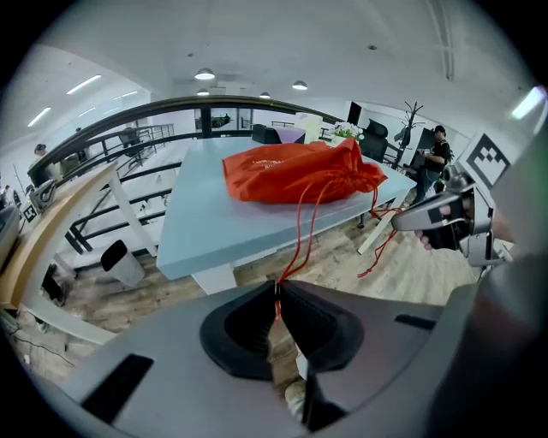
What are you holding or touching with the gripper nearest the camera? A red drawstring cord
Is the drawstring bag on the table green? No, the drawstring bag on the table is red-orange.
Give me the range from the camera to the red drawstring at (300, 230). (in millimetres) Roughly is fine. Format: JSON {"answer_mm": 146}
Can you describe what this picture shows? A gripper with black fingertips pinches the cord of a red-orange drawstring bag on a light blue table, with another gripper to the right and an office-like room with railings and a person behind.
